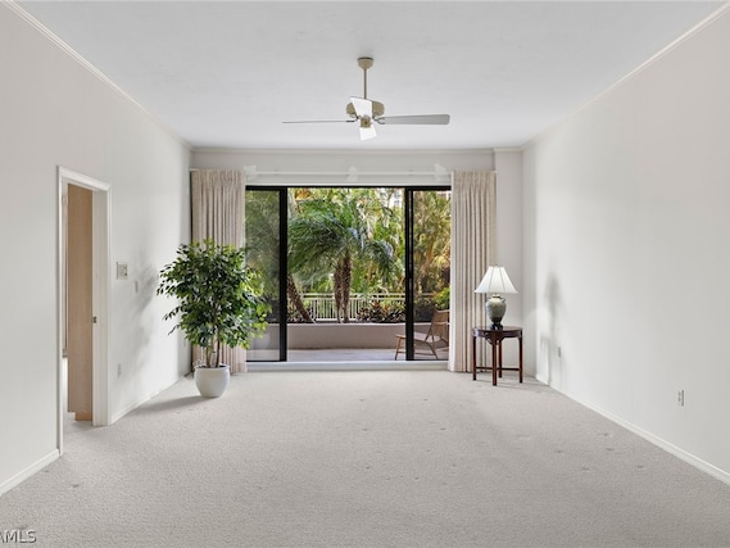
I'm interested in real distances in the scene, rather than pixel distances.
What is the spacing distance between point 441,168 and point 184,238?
3205 millimetres

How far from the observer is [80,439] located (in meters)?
4.26

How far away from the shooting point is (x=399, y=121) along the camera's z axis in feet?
14.5

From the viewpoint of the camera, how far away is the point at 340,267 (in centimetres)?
1038

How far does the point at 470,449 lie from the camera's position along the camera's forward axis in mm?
4083

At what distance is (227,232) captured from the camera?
7.02m

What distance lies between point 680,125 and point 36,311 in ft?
14.0

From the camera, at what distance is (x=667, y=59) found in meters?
4.02

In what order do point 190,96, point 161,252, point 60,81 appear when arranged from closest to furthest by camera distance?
point 60,81
point 190,96
point 161,252

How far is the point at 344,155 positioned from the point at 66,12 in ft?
13.6

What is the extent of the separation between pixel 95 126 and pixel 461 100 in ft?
9.84

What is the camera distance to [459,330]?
7204mm

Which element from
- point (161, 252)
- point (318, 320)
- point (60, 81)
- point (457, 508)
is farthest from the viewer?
point (318, 320)

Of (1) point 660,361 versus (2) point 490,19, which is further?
(1) point 660,361

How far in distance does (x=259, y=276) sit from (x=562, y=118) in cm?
387

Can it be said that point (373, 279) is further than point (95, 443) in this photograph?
Yes

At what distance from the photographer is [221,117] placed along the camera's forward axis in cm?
561

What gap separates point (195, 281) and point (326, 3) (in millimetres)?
3099

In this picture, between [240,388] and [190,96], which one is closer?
[190,96]

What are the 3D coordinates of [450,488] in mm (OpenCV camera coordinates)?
(488, 1219, 3362)

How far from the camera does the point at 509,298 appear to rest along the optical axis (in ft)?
23.6

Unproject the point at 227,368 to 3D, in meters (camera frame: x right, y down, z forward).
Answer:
(-1.35, 0.93, 5.75)

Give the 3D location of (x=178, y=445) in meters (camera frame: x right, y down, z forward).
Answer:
(-1.32, 1.22, 4.15)
